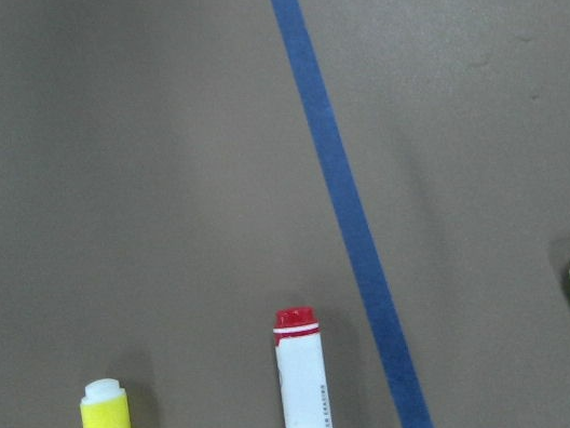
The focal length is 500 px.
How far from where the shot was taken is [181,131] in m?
0.191

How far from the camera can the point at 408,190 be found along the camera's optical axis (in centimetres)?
17.6

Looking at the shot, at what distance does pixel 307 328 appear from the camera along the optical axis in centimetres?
16.5

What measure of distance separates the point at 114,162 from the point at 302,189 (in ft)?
0.245

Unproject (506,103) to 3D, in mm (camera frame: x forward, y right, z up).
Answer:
(174, 77, 38)

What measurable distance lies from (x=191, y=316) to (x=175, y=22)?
0.115 meters

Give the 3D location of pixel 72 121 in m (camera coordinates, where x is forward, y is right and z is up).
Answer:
(0.198, -0.085, 0.037)

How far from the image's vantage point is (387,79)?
0.181m

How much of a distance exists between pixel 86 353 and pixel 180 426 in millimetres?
44

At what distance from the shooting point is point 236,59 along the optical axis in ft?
0.626

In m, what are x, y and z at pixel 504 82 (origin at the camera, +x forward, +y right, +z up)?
(0.175, 0.076, 0.046)

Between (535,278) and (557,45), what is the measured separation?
3.16 inches

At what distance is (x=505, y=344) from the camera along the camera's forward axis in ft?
0.549

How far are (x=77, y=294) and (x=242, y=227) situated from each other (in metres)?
0.069

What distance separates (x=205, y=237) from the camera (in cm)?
18.6

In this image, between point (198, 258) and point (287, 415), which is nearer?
point (287, 415)

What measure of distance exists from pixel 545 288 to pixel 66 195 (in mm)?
177

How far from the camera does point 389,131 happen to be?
0.588 feet

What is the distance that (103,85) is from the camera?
0.198 meters

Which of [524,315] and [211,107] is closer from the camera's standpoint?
[524,315]
